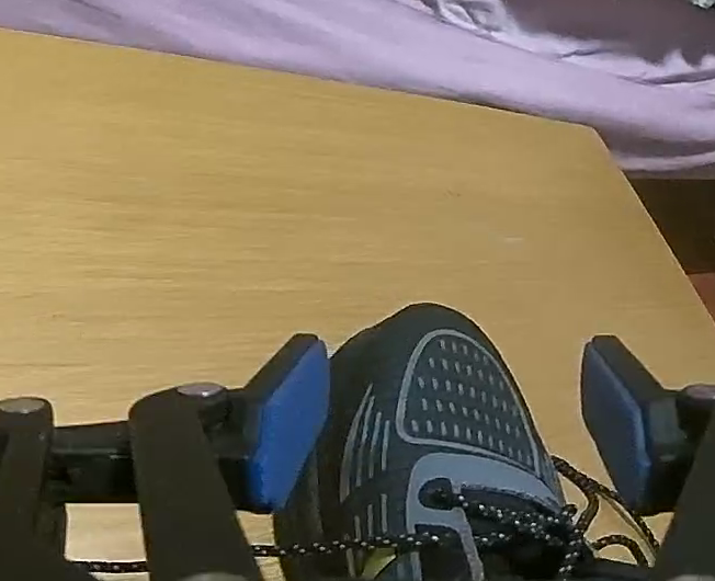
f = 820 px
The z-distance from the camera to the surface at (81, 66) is 15 in.
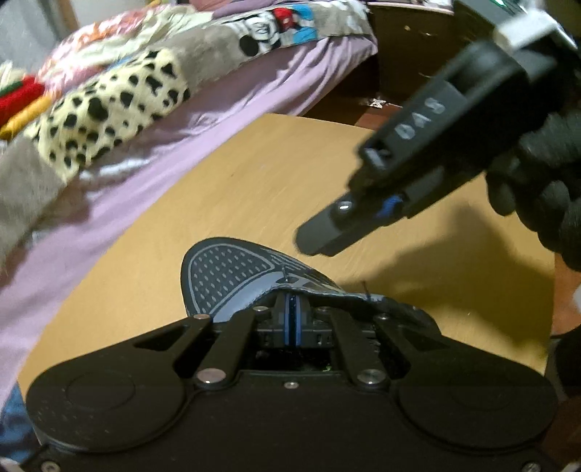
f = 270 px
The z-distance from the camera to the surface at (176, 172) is 17 in.
